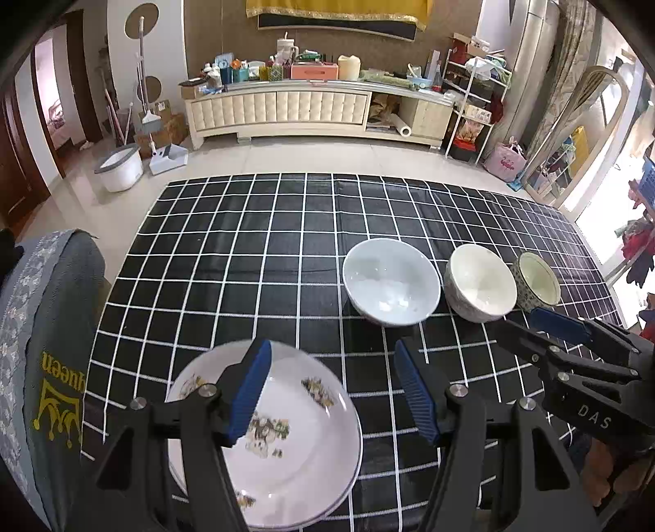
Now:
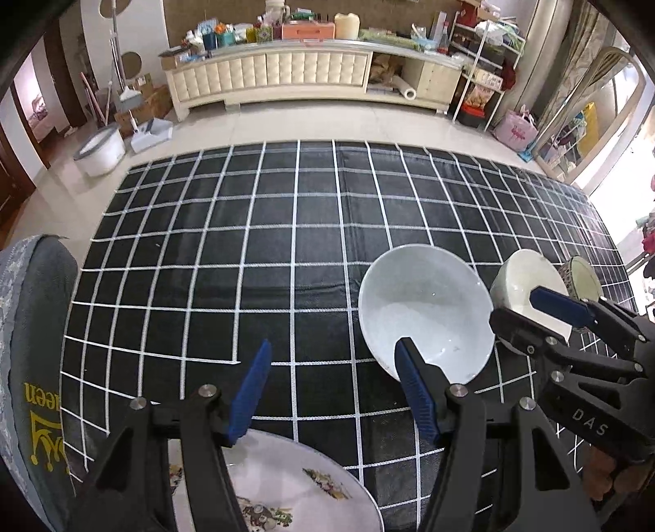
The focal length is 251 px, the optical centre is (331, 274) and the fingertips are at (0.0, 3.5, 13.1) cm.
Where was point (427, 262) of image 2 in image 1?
[392, 253]
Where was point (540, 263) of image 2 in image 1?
[489, 256]
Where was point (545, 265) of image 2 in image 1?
[494, 258]
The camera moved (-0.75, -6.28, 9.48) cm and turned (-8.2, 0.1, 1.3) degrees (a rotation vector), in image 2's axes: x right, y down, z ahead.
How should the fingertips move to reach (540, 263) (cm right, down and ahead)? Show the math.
In image 1: (489, 256)
Lens distortion: too large to triangulate
Depth ≈ 20.1 cm
Right of the camera ≈ 22.6 cm
Down from the camera ≈ -1.2 cm
From the fingertips = (right, down, depth) − fingertips = (22.6, -1.2, 20.1) − (0.0, 3.5, 13.1) = (22.6, -4.7, 7.0) cm
If I closed now, would that point be between the fingertips? no
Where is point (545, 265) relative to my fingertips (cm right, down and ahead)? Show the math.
In image 1: (494, 258)
Lens distortion: too large to triangulate
Depth ≈ 19.9 cm
Right of the camera ≈ 23.5 cm
Down from the camera ≈ -1.0 cm
From the fingertips = (right, down, depth) − fingertips = (23.5, -1.0, 19.9) − (0.0, 3.5, 13.1) = (23.5, -4.5, 6.8) cm
If I closed now, would that point be between the fingertips? no
